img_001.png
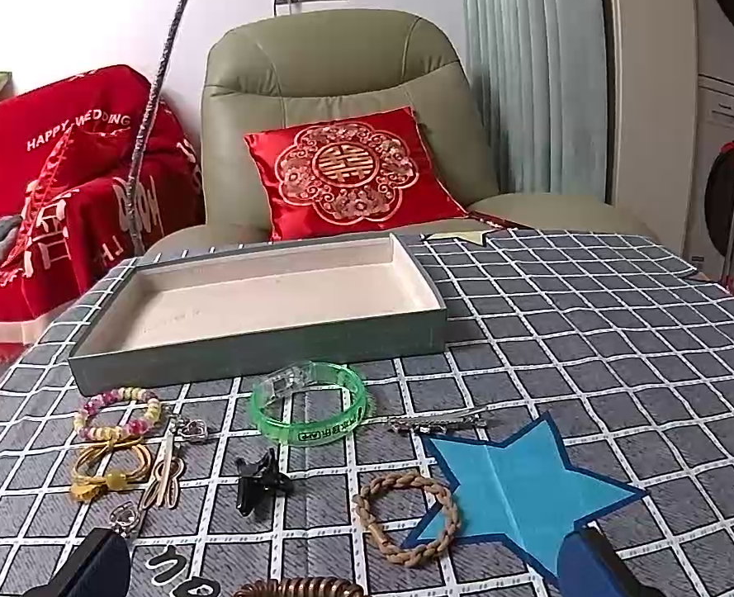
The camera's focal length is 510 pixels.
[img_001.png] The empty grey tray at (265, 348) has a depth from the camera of 35.5 cm.
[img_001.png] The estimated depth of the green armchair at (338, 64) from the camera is 128.6 cm.
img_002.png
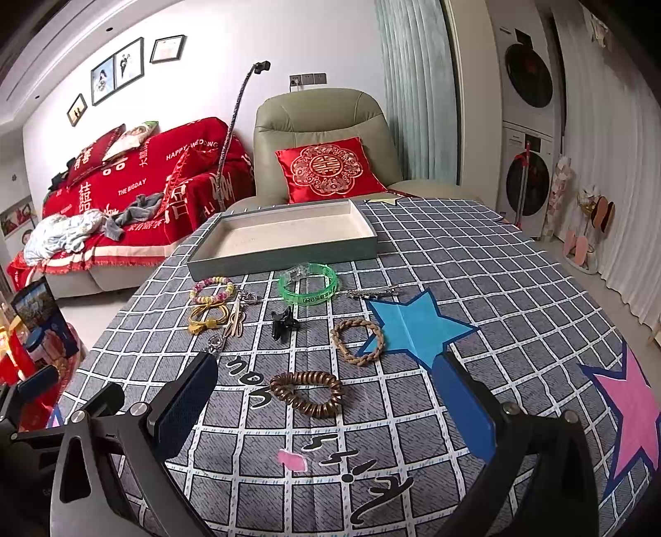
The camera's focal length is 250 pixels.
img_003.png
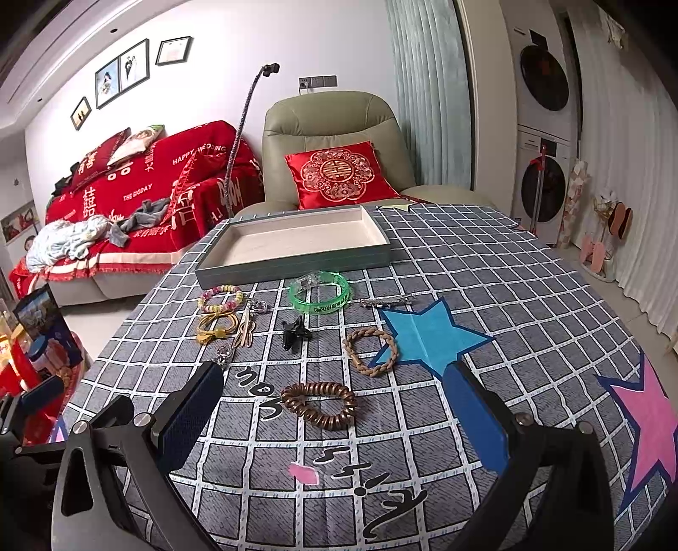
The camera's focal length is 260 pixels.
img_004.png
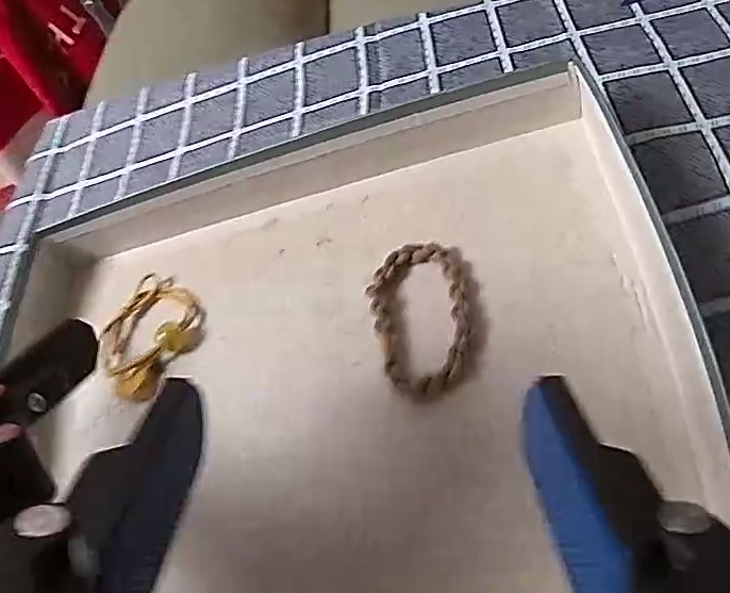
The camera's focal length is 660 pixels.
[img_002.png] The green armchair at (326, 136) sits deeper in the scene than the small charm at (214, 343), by 91.8 cm.
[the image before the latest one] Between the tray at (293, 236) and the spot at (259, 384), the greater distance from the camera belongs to the tray at (293, 236).
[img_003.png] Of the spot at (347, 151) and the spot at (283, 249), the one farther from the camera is the spot at (347, 151).
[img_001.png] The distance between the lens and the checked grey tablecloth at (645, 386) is 32.4 cm.
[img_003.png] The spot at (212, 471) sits 14.6 cm from the camera.
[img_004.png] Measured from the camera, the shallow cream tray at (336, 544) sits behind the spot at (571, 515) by 12.4 cm.
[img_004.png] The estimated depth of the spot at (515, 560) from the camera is 19.3 cm.
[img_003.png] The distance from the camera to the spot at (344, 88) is 140.7 cm.
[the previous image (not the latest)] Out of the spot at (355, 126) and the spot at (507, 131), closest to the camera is the spot at (507, 131).
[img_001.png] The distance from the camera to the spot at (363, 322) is 35.8 cm.
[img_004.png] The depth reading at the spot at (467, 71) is 32.0 cm.
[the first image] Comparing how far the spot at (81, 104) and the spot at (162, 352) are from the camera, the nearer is the spot at (162, 352).
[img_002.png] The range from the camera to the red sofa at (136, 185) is 137.1 cm.
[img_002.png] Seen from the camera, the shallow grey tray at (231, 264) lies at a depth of 35.3 cm.
